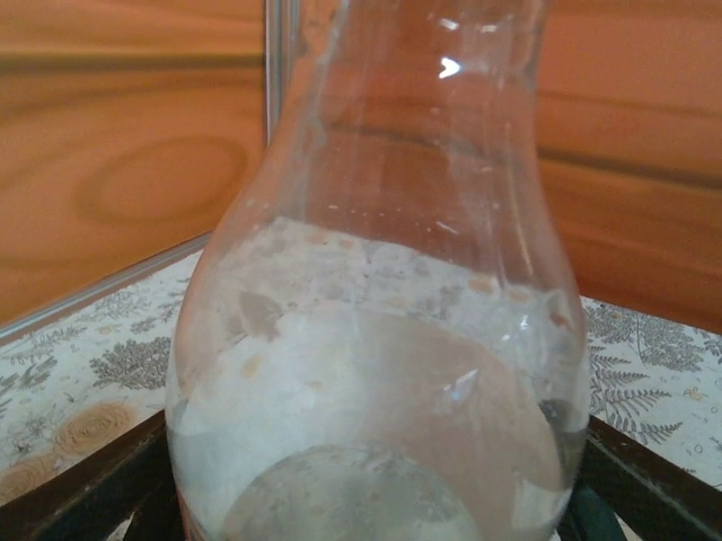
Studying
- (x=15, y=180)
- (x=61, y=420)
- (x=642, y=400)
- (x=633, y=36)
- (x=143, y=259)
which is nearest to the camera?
(x=61, y=420)

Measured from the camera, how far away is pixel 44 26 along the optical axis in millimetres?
330

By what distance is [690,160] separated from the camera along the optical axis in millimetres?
400

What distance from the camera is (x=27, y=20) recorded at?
1.048 feet

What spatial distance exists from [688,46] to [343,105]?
1.114 ft

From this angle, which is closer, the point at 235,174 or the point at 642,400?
the point at 642,400

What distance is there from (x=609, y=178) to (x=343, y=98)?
0.306m

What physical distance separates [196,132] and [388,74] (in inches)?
9.07

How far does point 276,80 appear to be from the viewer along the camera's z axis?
21.66 inches

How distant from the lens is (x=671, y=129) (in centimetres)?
39.8

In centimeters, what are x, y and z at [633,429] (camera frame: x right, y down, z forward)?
(18.1, 10.7, 29.1)

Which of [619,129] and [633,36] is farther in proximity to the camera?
[619,129]

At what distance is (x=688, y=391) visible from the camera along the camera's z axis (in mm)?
330

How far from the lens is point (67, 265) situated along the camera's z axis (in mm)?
398

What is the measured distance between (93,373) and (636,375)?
1.316 feet

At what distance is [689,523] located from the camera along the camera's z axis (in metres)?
0.056

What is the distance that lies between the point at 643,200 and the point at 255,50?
460 millimetres

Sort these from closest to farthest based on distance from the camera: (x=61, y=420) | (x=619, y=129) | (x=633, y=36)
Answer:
1. (x=61, y=420)
2. (x=633, y=36)
3. (x=619, y=129)

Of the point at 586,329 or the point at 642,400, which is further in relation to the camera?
the point at 586,329

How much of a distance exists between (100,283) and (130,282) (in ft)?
0.091

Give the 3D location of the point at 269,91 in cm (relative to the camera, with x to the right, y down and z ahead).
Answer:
(-11.8, -22.6, 55.6)

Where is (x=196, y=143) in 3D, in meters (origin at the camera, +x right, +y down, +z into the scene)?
(-0.185, -0.141, 0.492)

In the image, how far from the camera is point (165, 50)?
1.385ft
